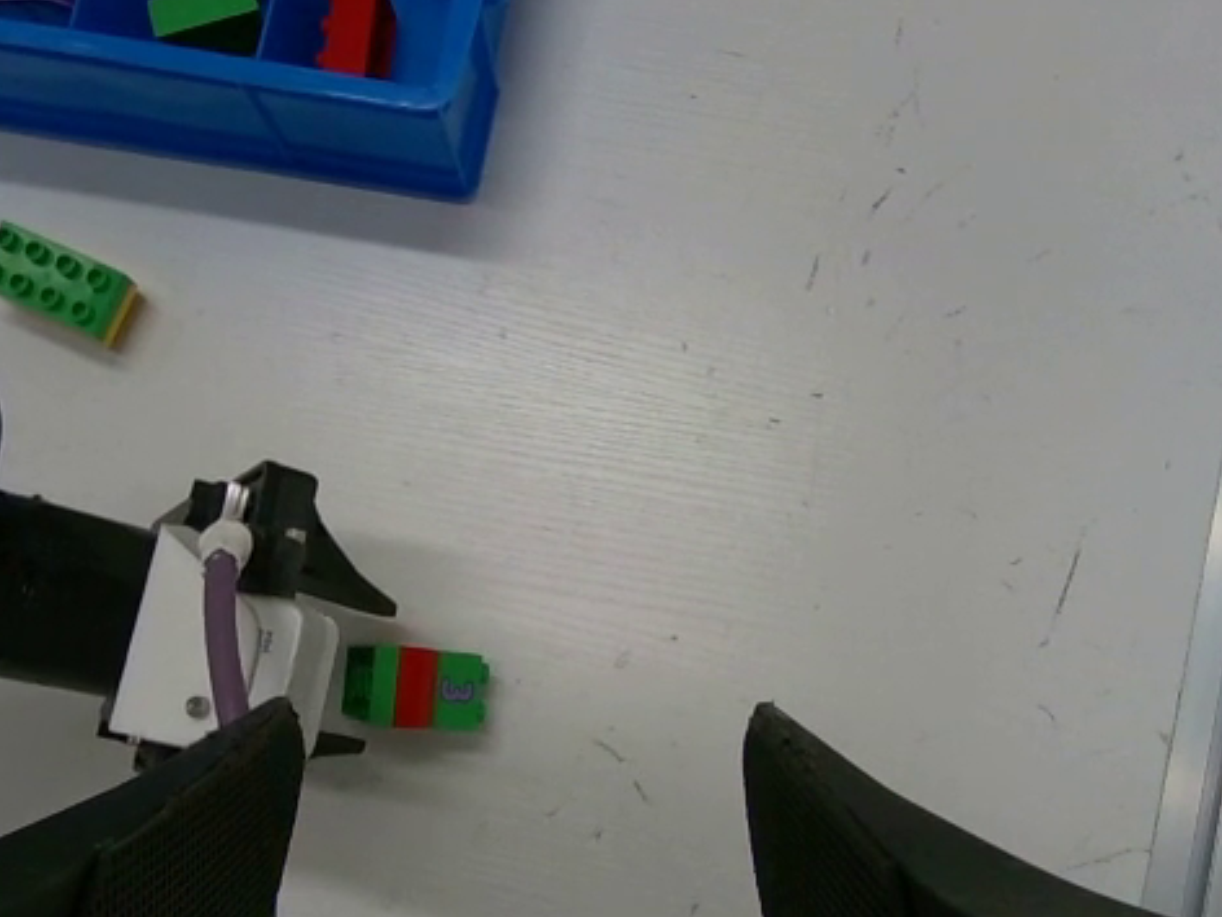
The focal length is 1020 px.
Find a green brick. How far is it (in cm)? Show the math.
Pixel: (29, 270)
Opposite edges: (43, 313), (72, 250)
Size in pixels = √((72 - 43)² + (313 - 250)²) = 69 px
Actual size ≈ 3.1 cm
Depth = focal length × actual size / size in pixels = 1020 × 3.1 / 69 = 45.8 cm
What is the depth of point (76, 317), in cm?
44.2
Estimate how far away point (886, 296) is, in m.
0.45
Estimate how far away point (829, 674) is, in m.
0.44
